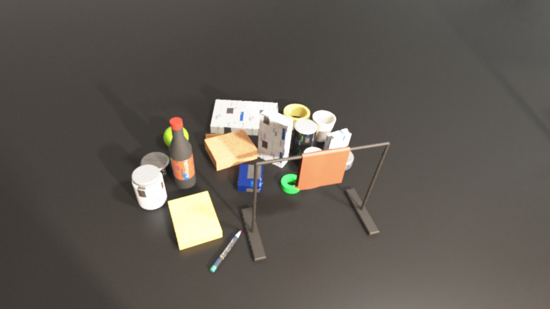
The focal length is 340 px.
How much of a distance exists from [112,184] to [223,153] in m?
0.34

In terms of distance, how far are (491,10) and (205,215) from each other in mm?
2395

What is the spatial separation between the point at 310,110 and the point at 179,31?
2.848ft

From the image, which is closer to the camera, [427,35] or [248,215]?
[248,215]

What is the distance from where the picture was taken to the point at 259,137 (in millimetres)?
1073

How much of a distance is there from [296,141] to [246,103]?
292 mm

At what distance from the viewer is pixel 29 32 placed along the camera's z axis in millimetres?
1621

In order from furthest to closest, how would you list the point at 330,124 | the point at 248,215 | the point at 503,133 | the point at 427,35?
the point at 427,35, the point at 503,133, the point at 330,124, the point at 248,215

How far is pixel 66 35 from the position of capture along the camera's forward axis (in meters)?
1.62

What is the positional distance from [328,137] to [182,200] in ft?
1.64

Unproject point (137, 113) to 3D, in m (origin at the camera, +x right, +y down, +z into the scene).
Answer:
(-0.499, -0.148, 1.247)

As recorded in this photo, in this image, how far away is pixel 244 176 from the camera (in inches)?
40.41

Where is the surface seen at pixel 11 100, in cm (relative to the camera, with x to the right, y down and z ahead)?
(-95.4, -19.5, 124.9)

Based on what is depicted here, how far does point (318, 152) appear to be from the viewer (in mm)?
762

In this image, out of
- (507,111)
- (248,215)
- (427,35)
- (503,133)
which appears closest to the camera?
(248,215)

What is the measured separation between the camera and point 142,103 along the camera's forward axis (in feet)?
4.24

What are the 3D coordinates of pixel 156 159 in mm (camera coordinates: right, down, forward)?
(-358, 14, 1044)

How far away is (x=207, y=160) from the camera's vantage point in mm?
1102

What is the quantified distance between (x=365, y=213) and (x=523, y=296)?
42.0 cm

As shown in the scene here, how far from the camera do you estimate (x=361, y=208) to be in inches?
38.62

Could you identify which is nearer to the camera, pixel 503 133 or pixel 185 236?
pixel 185 236

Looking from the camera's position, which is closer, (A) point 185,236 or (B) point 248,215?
(A) point 185,236

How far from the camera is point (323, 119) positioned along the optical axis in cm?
121.3
